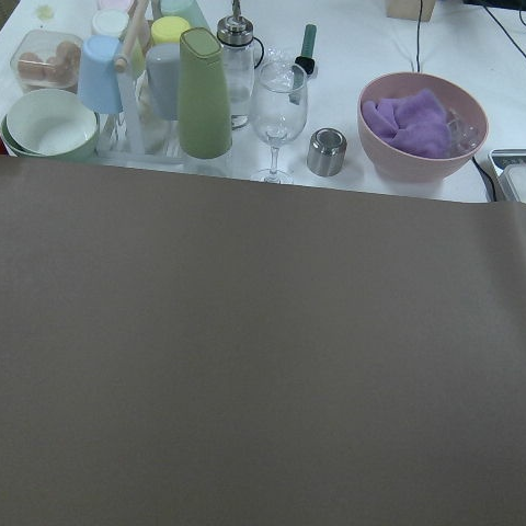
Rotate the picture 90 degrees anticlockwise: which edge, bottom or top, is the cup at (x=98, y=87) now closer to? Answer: bottom
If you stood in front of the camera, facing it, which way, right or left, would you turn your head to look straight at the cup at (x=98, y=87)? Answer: right
